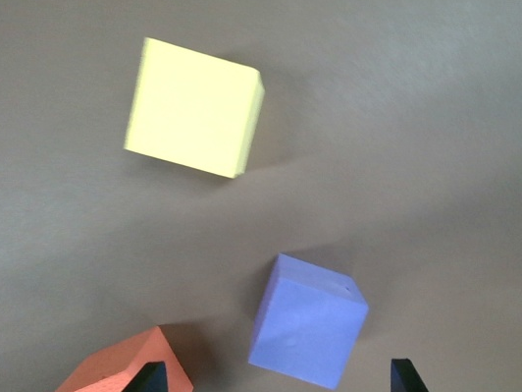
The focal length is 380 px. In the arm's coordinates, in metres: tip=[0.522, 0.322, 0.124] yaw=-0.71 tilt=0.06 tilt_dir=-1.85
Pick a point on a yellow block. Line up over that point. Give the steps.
Yellow block: pixel (196, 106)
Spot straight below the gripper: (282, 306)
Error right in the image ~ -0.044 m
Error up in the image ~ 0.118 m
Image right, in the arm's axes = (cos(yaw), sin(yaw)) = (cos(-0.71), sin(-0.71)) = (0.758, -0.652)
Image up, in the arm's axes = (-sin(yaw), cos(yaw)) = (0.652, 0.758)
Move = error right * image right + error up * image up = -0.044 * (0.758, -0.652) + 0.118 * (0.652, 0.758) = (0.044, 0.118) m
Target = tip + move = (0.522, 0.322) + (0.044, 0.118) = (0.566, 0.440) m
Length of the move = sqrt(0.044**2 + 0.118**2) = 0.126 m
Already lined up (within 0.02 m)? 0.126 >= 0.02, so no
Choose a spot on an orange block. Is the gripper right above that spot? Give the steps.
Orange block: pixel (107, 371)
Spot straight below the gripper: (282, 306)
Error right in the image ~ -0.113 m
Error up in the image ~ -0.043 m
Image right, in the arm's axes = (cos(yaw), sin(yaw)) = (cos(-0.71), sin(-0.71)) = (0.758, -0.652)
Image up, in the arm's axes = (-sin(yaw), cos(yaw)) = (0.652, 0.758)
Move = error right * image right + error up * image up = -0.113 * (0.758, -0.652) + (-0.043) * (0.652, 0.758) = (-0.114, 0.041) m
Target = tip + move = (0.522, 0.322) + (-0.114, 0.041) = (0.408, 0.363) m
Length of the move = sqrt((-0.114)**2 + 0.041**2) = 0.121 m
Lined up (within 0.02 m)? 0.121 >= 0.02, so no
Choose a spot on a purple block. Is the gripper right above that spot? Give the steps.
Purple block: pixel (314, 308)
Spot straight below the gripper: (282, 306)
Error right in the image ~ 0.020 m
Error up in the image ~ -0.001 m
Image right, in the arm's axes = (cos(yaw), sin(yaw)) = (cos(-0.71), sin(-0.71)) = (0.758, -0.652)
Image up, in the arm's axes = (-sin(yaw), cos(yaw)) = (0.652, 0.758)
Move = error right * image right + error up * image up = 0.020 * (0.758, -0.652) + (-0.001) * (0.652, 0.758) = (0.015, -0.014) m
Target = tip + move = (0.522, 0.322) + (0.015, -0.014) = (0.537, 0.308) m
Length of the move = sqrt(0.015**2 + (-0.014)**2) = 0.021 m
Lined up (within 0.02 m)? 0.021 >= 0.02, so no
